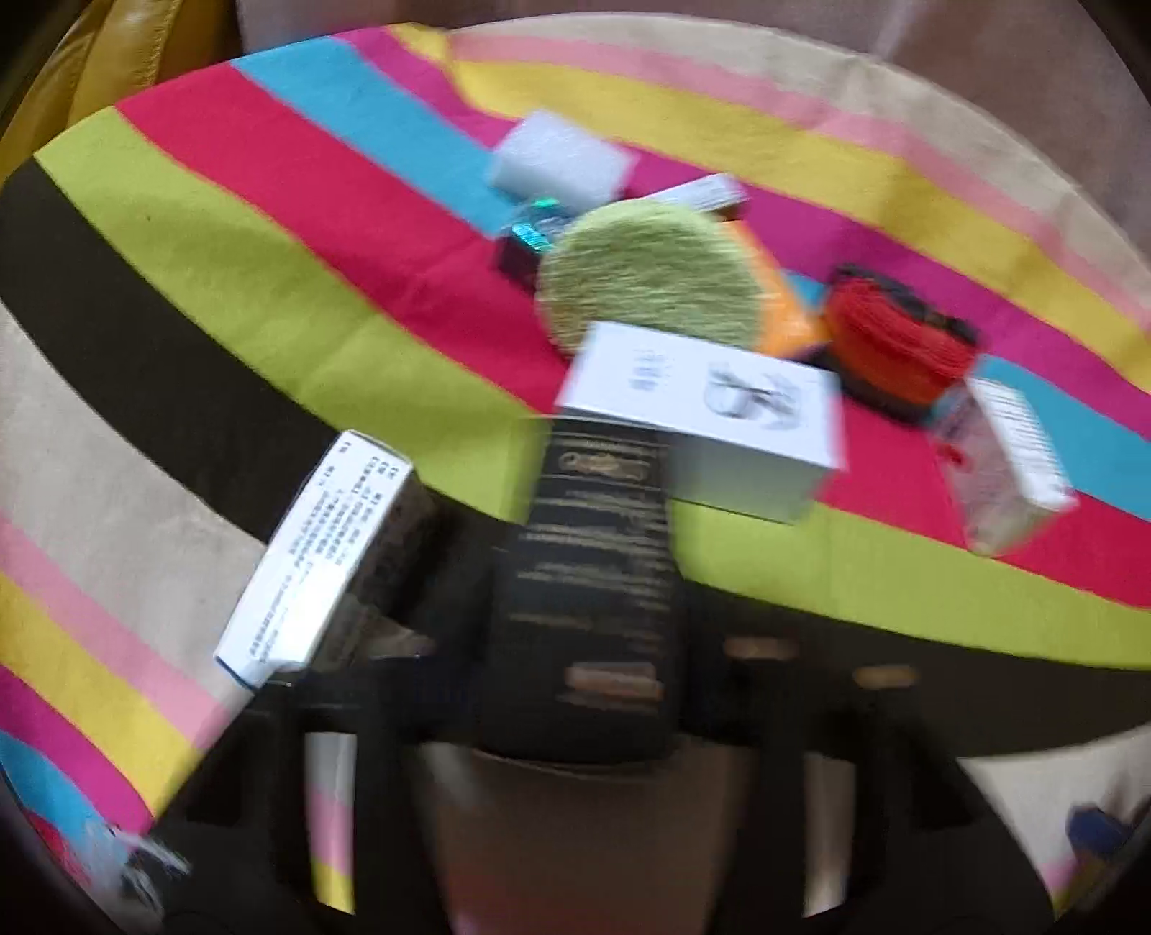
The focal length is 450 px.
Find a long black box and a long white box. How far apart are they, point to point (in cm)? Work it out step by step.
Long black box: at (585, 576), depth ≈ 9.5 cm
Long white box: at (324, 562), depth ≈ 8.8 cm
Gap in the image plane ≈ 6.0 cm
Depth gap = 9.5 - 8.8 = 0.7 cm
Total distance = sqrt(gap in the image plane^2 + depth gap^2) = sqrt(6.0^2 + 0.7^2) = 6.0 cm
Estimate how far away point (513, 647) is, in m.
0.085
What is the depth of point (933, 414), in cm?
16.1
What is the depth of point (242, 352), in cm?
10.9
